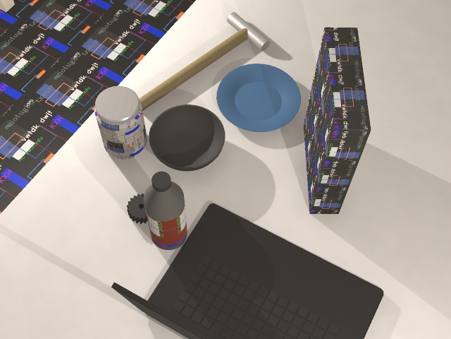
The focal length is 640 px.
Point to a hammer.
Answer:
(208, 58)

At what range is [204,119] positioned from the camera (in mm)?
1260

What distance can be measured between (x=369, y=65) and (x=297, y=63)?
0.155 m

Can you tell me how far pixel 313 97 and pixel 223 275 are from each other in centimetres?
35.8

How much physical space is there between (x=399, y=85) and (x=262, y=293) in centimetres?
55.2

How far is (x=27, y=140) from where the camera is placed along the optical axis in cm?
220.9

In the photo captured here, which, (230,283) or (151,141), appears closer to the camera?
(230,283)

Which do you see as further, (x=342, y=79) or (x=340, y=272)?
(x=340, y=272)

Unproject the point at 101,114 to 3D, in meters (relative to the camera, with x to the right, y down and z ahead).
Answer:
(-0.220, -0.097, 1.132)

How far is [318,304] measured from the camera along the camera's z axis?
1089 mm

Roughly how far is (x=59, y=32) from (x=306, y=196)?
5.223 ft

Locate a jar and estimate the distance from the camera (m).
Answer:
(120, 122), 1.132 m

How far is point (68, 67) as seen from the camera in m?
2.371

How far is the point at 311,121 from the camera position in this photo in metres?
1.173

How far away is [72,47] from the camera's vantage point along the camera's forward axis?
7.937 feet

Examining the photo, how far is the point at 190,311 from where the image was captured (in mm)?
1078

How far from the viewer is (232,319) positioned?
1.072 meters

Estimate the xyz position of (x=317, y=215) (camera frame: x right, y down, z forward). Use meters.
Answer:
(0.172, 0.085, 1.187)
